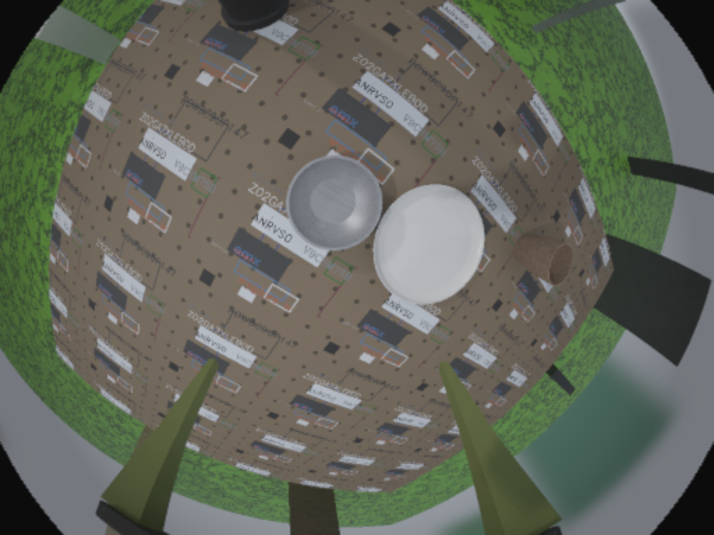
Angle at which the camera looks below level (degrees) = 68
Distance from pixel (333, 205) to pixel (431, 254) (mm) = 148
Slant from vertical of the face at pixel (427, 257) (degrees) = 90
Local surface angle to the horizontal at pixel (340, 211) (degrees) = 0
